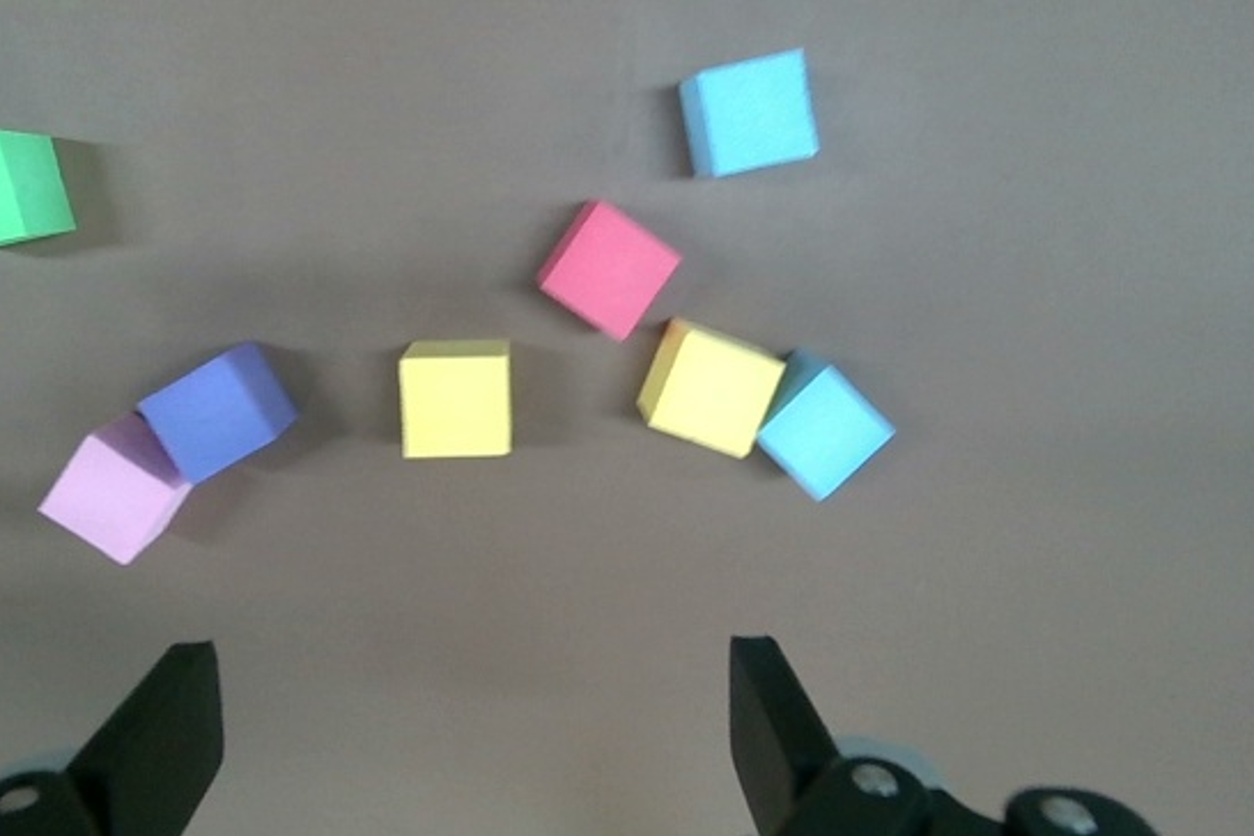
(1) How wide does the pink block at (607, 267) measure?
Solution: About 2.5 in.
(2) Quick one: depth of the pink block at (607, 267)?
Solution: About 20.3 in.
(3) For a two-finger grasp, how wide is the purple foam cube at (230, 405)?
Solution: About 3.1 in.
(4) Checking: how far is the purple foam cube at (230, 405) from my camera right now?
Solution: About 20.6 in.
